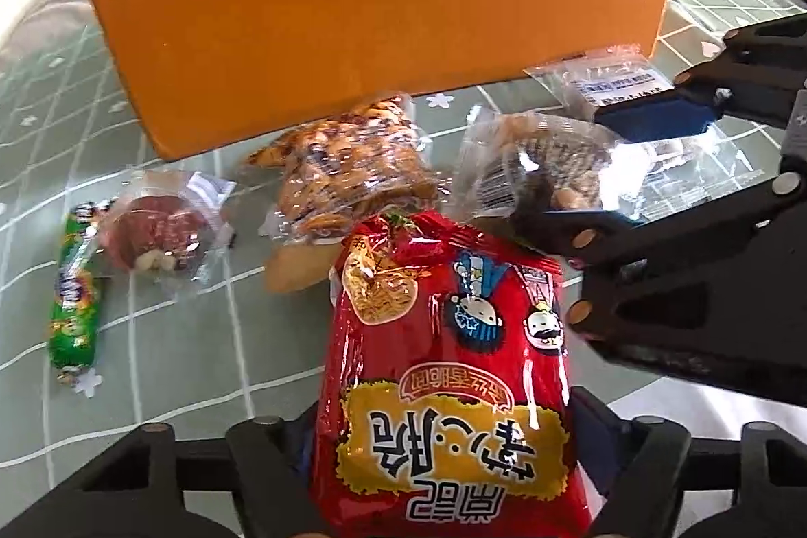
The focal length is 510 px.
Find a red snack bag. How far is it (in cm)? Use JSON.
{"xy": [443, 426], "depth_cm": 11.7}
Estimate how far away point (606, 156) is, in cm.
17.6
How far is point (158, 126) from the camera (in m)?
0.21
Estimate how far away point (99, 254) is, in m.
0.17
